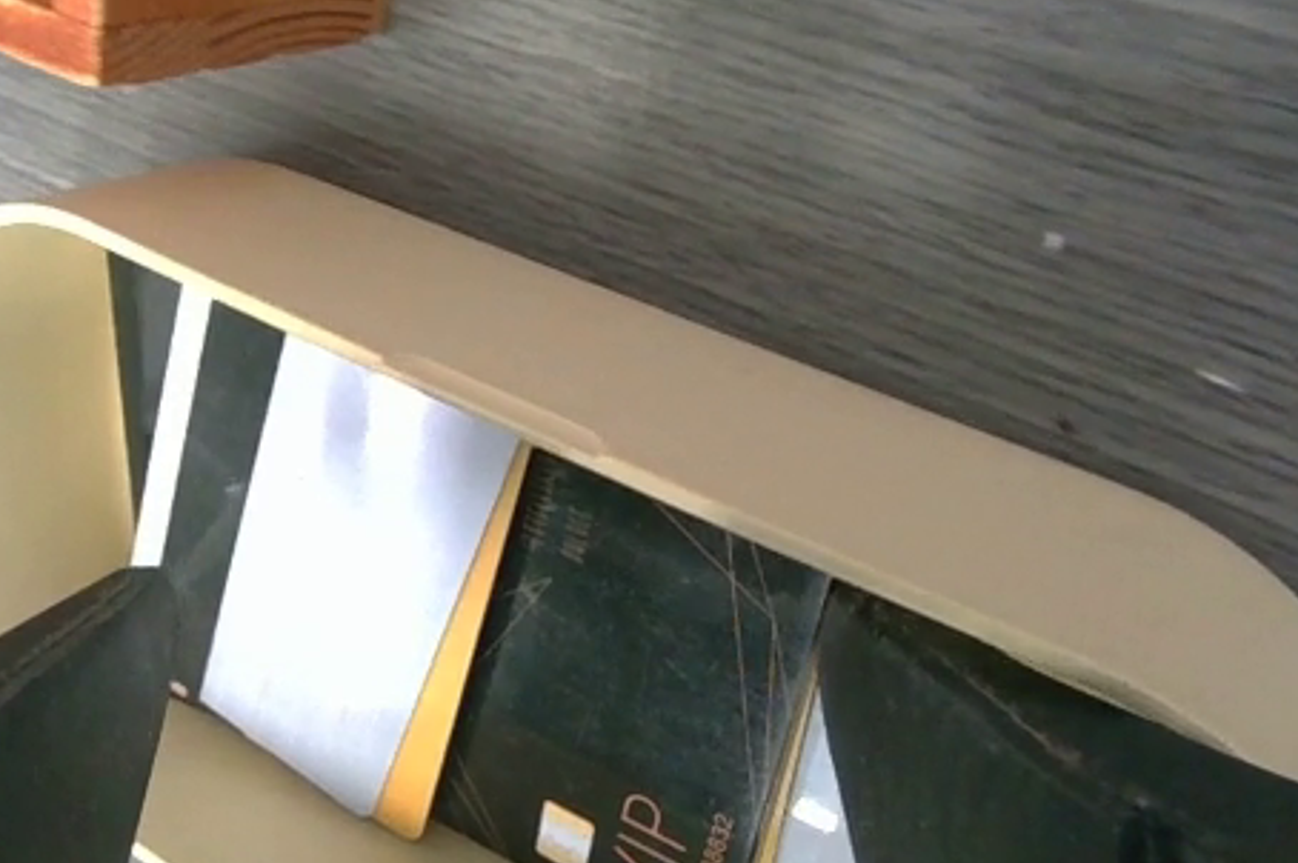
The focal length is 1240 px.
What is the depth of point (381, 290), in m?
0.140
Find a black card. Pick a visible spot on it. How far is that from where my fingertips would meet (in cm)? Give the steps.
Where the fingertips would meet: at (486, 600), depth ≈ 14.9 cm
Black card: at (638, 684), depth ≈ 16.1 cm
Ahead = object depth - fingertip depth = 16.1 - 14.9 = 1.2 cm
Right of the fingertips ≈ 2.0 cm
Down from the fingertips ≈ 1.3 cm
Distance = sqrt(ahead^2 + right^2 + down^2) = sqrt(1.2^2 + 2.0^2 + 1.3^2) = 2.7 cm
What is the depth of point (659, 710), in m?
0.161
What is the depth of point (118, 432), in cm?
19.9
